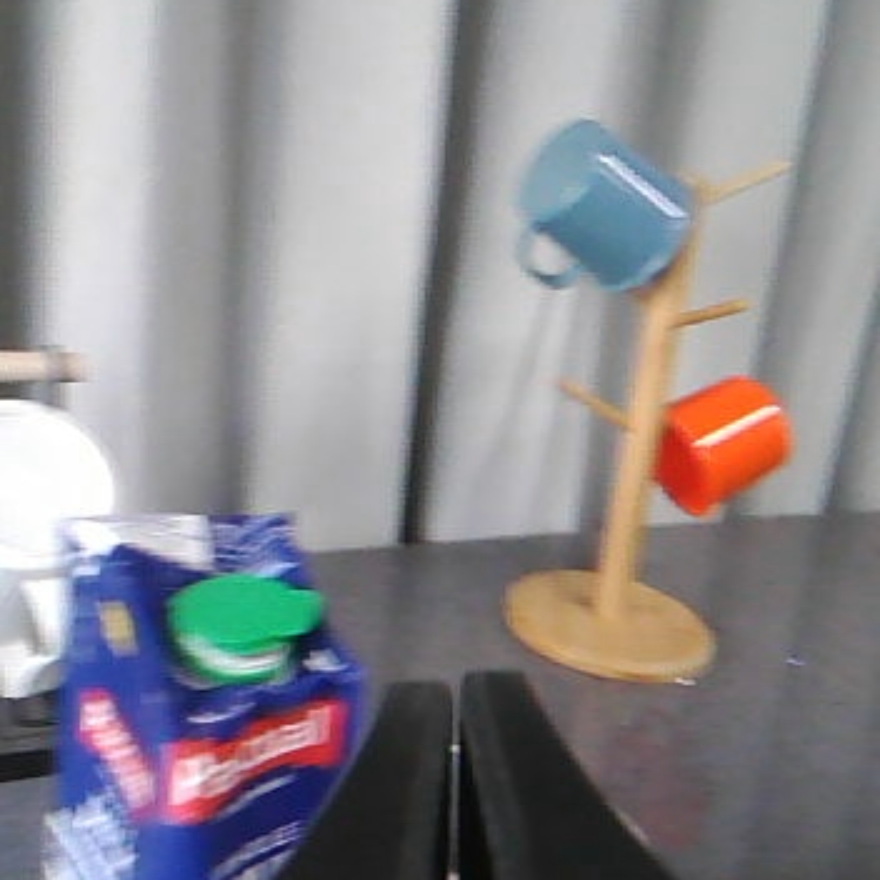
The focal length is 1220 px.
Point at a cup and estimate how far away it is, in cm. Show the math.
Location: (616, 211)
Opposite edges: (528, 173), (663, 269)
Size in the image = √((663 - 528)² + (269 - 173)²) = 166 px
True size ≈ 9.1 cm
Depth = focal length × true size / size in the image = 1220 × 9.1 / 166 = 66.9 cm
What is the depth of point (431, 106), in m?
0.737
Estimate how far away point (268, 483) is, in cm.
79.1
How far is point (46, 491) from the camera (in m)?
0.473
